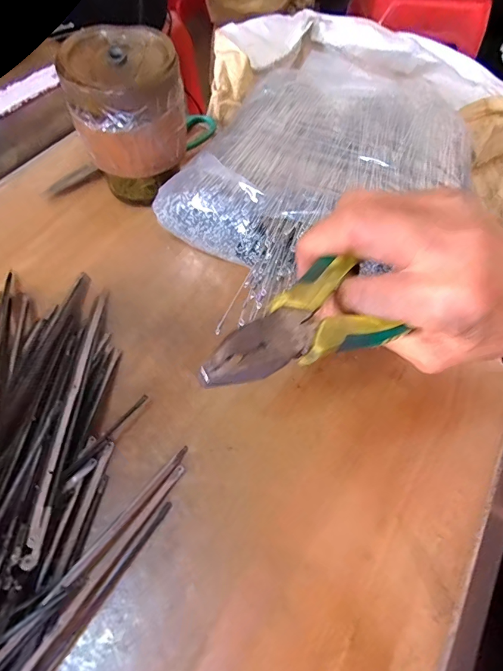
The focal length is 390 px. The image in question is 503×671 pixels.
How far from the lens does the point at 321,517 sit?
0.233 metres

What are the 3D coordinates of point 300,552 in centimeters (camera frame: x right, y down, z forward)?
(2.8, 12.5, 22.3)

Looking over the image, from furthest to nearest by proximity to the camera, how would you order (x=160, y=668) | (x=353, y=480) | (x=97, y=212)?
(x=97, y=212)
(x=353, y=480)
(x=160, y=668)

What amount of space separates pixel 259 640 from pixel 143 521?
3.42 inches

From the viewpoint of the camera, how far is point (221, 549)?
0.219 meters

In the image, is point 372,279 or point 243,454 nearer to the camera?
point 372,279

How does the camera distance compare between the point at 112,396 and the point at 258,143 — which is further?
the point at 258,143

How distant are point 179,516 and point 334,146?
0.282m

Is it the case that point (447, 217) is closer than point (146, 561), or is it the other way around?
point (447, 217)

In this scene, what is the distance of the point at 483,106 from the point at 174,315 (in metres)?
0.351

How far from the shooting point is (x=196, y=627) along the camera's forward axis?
0.200m

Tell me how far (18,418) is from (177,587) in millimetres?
130

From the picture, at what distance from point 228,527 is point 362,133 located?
0.986 feet

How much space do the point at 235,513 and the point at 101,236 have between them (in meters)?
0.250

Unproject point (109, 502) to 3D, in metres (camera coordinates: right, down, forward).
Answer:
(-0.084, 0.099, 0.229)

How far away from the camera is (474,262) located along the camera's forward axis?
156 mm

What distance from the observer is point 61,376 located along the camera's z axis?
0.252 m

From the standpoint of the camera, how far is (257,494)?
23.6 centimetres

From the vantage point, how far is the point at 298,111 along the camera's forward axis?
327 millimetres

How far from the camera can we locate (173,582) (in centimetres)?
21.0

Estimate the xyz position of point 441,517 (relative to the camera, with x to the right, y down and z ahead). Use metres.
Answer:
(0.115, 0.110, 0.234)

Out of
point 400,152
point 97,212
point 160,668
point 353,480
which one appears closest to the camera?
point 160,668

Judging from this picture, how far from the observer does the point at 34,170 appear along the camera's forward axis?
0.369 metres
